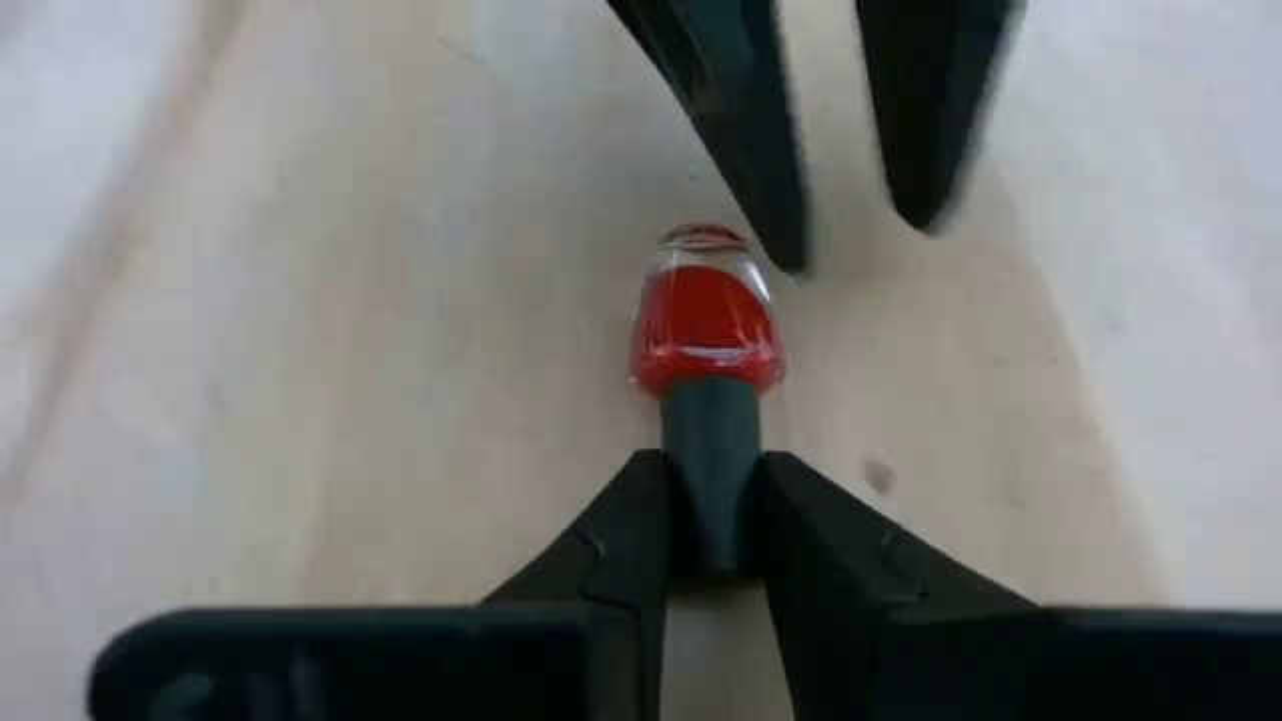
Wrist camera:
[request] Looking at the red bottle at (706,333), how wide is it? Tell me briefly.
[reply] A grasp on the red bottle at (706,333) requires a jaw opening of about 0.021 meters.
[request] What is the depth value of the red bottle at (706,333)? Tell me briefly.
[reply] The depth of the red bottle at (706,333) is 0.097 meters.
